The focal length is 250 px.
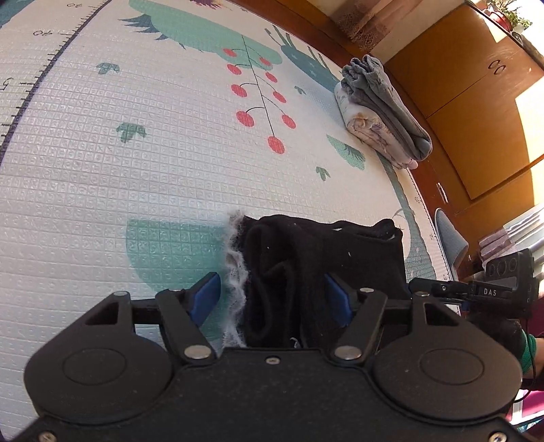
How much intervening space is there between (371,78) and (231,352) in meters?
0.47

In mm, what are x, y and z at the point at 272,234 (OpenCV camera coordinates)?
(-1, 9, 155)

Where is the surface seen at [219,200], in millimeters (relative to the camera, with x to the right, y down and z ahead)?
(-43, -15, 197)

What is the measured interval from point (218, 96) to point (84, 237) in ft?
0.68

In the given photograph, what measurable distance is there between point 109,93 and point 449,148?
145.3cm

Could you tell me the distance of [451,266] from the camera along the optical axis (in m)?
0.55

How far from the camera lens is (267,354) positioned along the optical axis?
60 millimetres

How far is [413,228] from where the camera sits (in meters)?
0.46

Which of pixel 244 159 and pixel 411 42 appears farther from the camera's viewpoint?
pixel 411 42

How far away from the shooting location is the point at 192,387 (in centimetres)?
4.7

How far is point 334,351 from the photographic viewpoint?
60 mm

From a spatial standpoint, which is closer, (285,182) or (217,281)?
(217,281)

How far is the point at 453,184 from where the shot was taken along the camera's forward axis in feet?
3.52

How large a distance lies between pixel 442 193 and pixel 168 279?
49.63 inches

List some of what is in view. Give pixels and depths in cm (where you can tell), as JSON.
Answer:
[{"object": "play mat", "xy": [136, 169], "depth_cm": 16.1}, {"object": "black garment", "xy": [316, 272]}]

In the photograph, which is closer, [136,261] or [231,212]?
[136,261]

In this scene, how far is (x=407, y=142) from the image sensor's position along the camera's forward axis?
0.47 m

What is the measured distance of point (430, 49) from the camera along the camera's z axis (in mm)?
1108
